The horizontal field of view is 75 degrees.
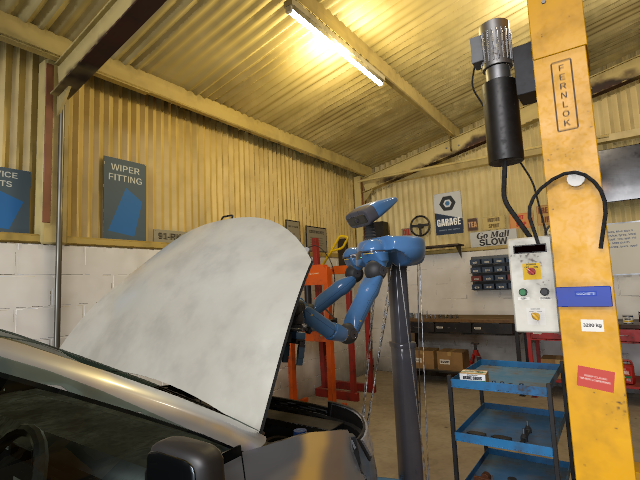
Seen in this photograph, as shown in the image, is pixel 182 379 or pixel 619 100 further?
pixel 619 100

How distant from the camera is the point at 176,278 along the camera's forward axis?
193.0 cm

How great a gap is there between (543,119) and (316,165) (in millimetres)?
4482

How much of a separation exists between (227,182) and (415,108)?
2580 millimetres

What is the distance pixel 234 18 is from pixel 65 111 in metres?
1.491

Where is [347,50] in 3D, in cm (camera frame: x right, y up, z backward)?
(23.9, 164.9, -364.9)

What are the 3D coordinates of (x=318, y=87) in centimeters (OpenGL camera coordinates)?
(-1.6, 162.2, -446.1)

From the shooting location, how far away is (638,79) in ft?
16.894

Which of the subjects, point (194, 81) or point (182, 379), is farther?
point (194, 81)

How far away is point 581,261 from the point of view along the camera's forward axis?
5.934 feet

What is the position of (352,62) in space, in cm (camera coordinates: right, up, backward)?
(29.1, 159.1, -375.9)

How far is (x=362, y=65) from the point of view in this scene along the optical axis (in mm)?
3912

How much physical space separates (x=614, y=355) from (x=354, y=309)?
109.1 centimetres

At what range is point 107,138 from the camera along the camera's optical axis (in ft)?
11.904

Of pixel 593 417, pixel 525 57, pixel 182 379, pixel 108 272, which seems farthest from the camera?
pixel 108 272

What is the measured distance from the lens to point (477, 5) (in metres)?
3.802

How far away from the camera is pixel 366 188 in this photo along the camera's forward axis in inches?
275.16

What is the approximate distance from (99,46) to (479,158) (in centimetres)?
479.1

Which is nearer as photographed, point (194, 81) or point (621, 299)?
point (194, 81)

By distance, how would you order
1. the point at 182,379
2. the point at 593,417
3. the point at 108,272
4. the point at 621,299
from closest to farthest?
the point at 182,379, the point at 593,417, the point at 108,272, the point at 621,299

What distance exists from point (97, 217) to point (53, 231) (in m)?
0.457

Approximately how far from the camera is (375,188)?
691.5 centimetres

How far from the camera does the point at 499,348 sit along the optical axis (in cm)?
574.3
